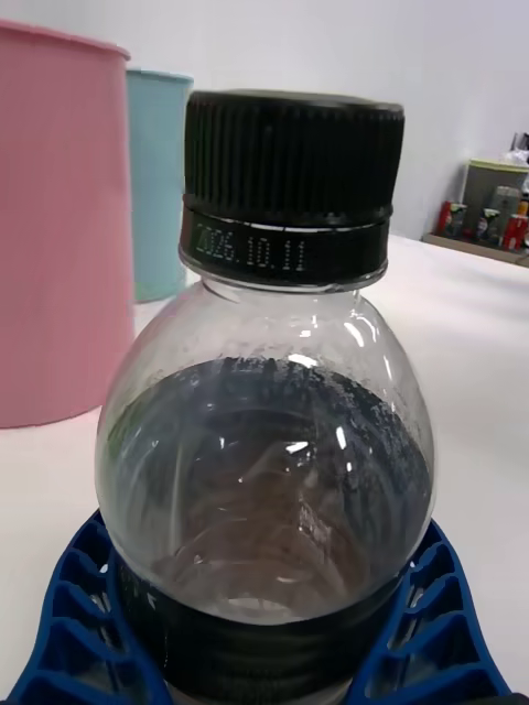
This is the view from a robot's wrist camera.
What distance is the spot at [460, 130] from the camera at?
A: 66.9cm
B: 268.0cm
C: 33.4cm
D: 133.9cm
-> D
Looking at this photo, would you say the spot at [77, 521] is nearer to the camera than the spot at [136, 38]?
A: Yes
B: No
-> A
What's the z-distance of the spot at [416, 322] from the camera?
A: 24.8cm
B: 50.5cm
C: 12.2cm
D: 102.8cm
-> B
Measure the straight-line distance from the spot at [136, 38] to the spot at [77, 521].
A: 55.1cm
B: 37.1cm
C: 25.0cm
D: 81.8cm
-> A
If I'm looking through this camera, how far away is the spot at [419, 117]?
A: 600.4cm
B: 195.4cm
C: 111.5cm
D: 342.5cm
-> C
